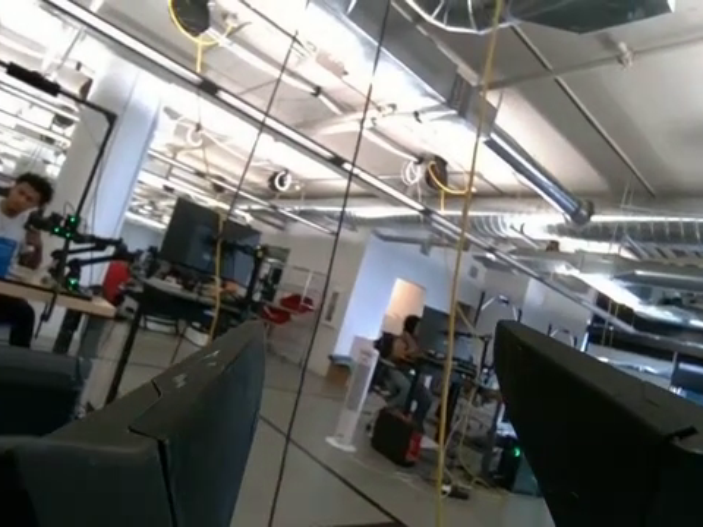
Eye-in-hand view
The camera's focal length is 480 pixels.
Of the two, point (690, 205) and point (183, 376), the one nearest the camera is point (183, 376).
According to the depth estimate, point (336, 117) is 4.36 meters from the camera.
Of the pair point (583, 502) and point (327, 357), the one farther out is point (327, 357).
